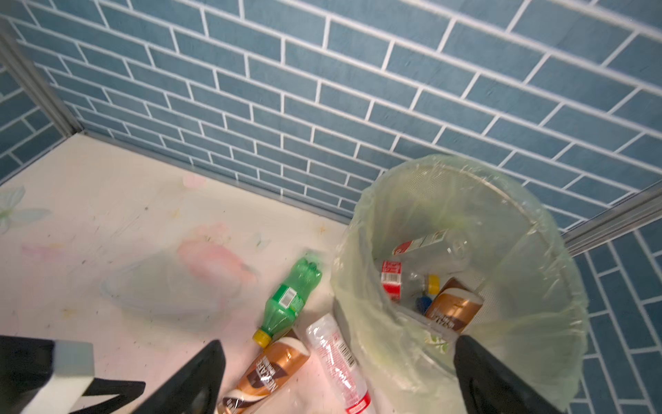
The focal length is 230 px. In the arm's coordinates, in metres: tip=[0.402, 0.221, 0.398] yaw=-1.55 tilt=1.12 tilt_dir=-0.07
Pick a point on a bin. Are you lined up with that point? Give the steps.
Bin: at (530, 222)
Going straight down, the gripper lands at: (291, 390)
Error right in the picture ≈ 0.295 m
Error up in the picture ≈ 0.169 m
Picture right, in the arm's axes = (cos(yaw), sin(yaw)) = (cos(-1.55), sin(-1.55)) = (0.021, -1.000)
Picture up, in the arm's axes = (-sin(yaw), cos(yaw)) = (1.000, 0.021)
Move = error right × picture right + error up × picture up = 0.295 × (0.021, -1.000) + 0.169 × (1.000, 0.021) = (0.175, -0.291) m
Goal = tip + move = (0.402, 0.221) + (0.175, -0.291) = (0.577, -0.070) m
Distance to move = √(0.175² + (-0.291)²) = 0.340 m
Lined up (within 0.02 m)? 0.340 ≥ 0.02, so no
